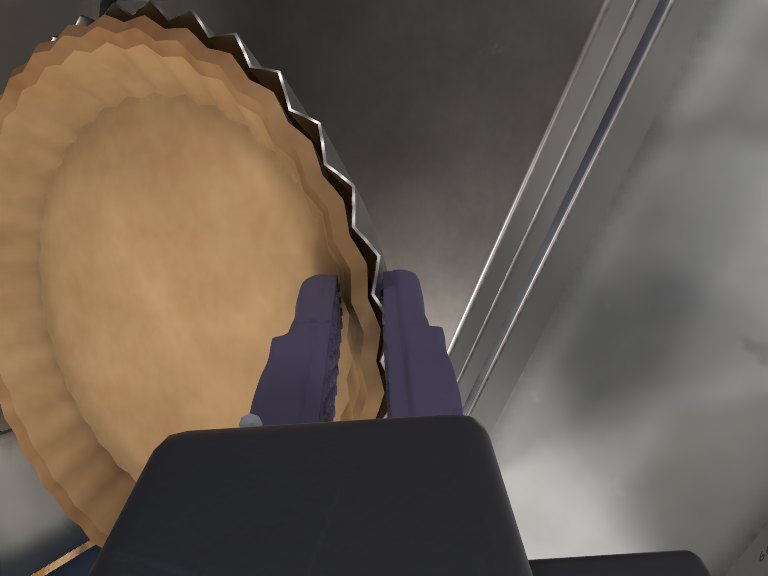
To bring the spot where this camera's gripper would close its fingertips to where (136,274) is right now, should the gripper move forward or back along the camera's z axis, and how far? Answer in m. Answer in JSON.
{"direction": "forward", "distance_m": 0.046}

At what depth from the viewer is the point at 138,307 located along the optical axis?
21.8 centimetres

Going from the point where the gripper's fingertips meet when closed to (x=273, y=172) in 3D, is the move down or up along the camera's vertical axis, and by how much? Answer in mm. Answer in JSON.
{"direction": "up", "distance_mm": 41}

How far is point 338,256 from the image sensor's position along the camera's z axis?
0.149 m

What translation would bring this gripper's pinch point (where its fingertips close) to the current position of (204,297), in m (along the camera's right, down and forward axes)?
(-0.061, 0.001, 0.033)

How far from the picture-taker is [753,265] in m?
0.788

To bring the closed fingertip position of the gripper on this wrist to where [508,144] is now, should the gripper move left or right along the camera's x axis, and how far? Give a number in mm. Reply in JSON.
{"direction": "right", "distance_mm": 94}

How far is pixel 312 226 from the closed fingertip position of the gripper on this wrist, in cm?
2.9

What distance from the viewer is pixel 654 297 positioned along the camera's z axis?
33.90 inches

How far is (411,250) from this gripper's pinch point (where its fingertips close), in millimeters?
260

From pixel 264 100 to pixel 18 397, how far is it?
19.0cm

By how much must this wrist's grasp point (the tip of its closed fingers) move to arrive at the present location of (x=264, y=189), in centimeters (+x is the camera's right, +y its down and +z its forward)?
(-3.3, -3.6, 1.1)

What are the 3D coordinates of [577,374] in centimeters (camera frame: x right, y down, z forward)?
(34.3, 15.3, 94.4)

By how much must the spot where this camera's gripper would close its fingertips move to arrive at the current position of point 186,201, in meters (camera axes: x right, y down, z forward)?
(-0.065, -0.034, 0.027)

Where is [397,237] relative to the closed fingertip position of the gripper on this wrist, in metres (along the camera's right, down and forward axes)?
(0.018, -0.043, 0.260)

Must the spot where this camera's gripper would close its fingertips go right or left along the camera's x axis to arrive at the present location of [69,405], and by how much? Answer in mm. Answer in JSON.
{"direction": "left", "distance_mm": 139}

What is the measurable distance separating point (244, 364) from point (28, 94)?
127 mm

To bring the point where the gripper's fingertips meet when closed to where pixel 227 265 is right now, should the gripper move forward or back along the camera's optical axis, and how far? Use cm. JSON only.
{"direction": "forward", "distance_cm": 2.5}

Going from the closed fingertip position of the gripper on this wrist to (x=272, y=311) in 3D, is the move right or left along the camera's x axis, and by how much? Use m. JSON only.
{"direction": "left", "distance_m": 0.032}

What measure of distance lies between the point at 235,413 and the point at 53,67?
14.0cm
